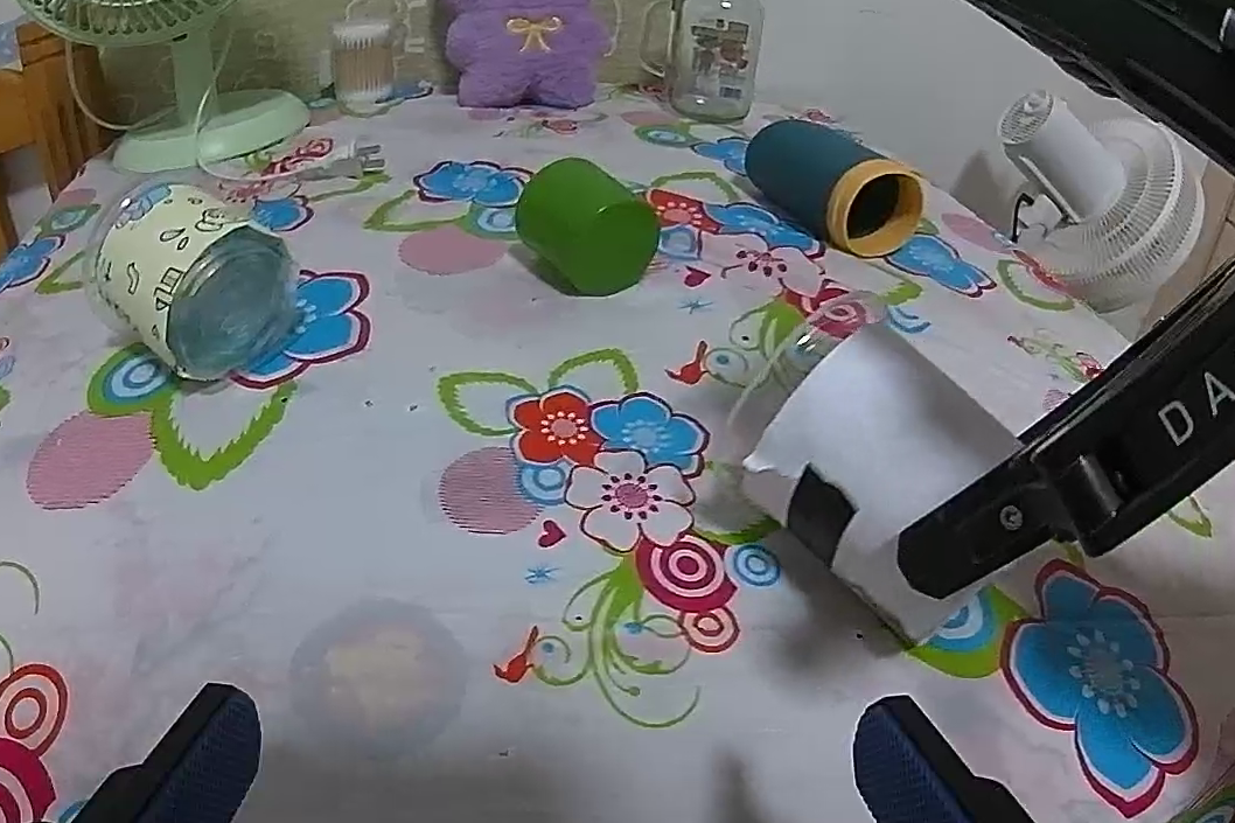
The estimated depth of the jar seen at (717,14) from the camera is 489 mm.
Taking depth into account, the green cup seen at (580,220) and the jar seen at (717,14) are 364 mm apart.
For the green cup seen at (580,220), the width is 67 mm.
